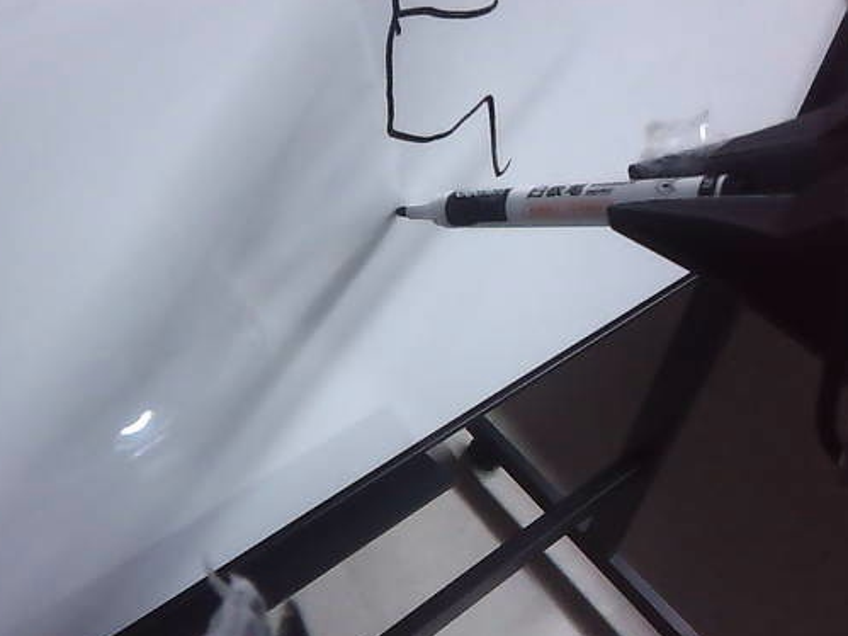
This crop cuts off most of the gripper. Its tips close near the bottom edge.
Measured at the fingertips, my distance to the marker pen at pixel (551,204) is 21.2 cm.
